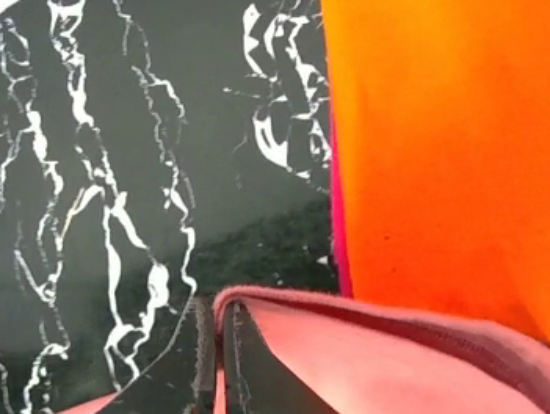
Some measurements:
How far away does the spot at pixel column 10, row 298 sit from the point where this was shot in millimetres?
335 mm.
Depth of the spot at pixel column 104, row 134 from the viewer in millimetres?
319 mm.
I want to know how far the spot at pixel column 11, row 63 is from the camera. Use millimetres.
350 mm.
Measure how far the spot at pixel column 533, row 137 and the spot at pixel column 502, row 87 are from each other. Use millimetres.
19 mm.
